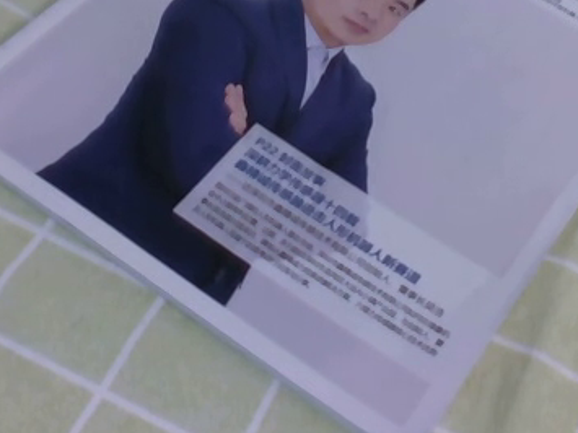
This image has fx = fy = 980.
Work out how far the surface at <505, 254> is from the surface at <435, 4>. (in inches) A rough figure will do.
5
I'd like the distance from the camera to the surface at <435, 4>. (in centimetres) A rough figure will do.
42
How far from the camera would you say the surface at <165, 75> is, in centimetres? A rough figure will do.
39
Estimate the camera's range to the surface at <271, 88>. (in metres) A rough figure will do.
0.39
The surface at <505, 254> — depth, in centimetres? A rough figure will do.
36
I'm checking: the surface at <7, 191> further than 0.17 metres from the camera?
Yes.
